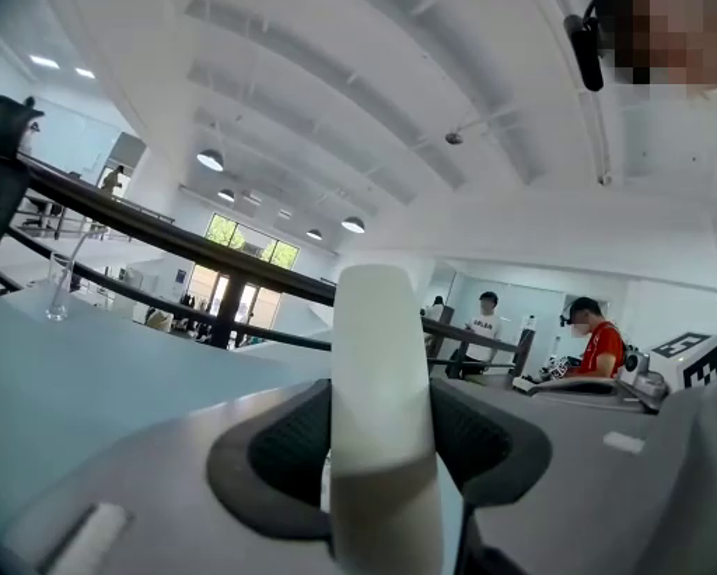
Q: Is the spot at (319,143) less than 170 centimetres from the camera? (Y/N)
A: N
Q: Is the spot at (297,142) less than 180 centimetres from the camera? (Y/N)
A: N
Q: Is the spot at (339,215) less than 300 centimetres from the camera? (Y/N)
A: N
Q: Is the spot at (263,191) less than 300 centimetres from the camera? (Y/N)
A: N
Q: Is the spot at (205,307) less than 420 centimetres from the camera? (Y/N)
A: N
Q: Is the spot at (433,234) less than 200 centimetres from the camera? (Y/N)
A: N
